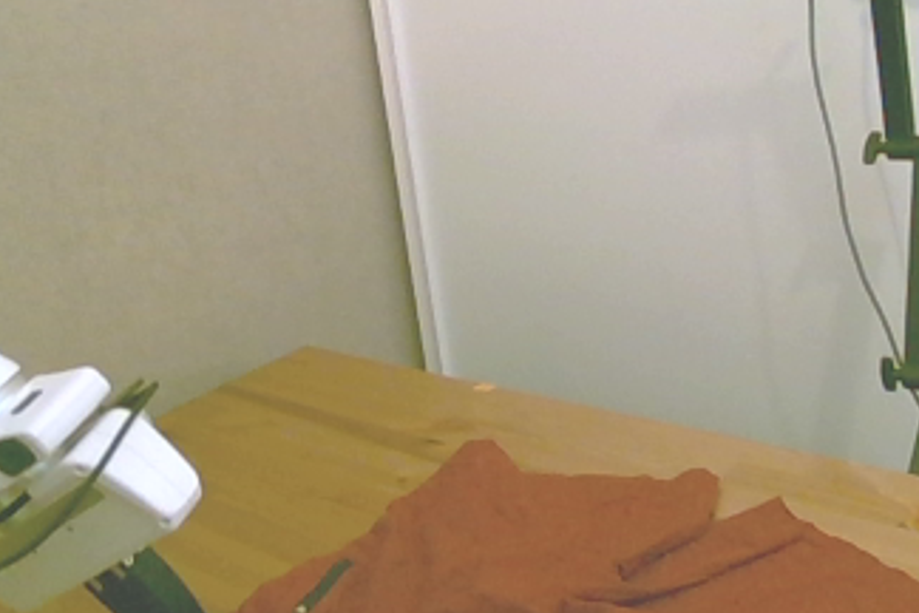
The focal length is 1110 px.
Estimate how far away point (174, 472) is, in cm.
65.1
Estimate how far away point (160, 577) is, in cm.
70.2
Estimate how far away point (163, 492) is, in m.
0.639
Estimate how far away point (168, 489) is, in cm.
64.2
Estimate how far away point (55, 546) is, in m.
0.686
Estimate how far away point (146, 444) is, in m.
0.649
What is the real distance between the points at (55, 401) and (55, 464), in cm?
3.6
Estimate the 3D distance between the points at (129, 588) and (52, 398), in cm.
13.8
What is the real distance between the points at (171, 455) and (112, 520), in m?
0.051
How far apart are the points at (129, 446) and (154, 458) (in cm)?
1.6
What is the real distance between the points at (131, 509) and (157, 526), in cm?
1.8
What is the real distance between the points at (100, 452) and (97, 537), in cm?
7.1
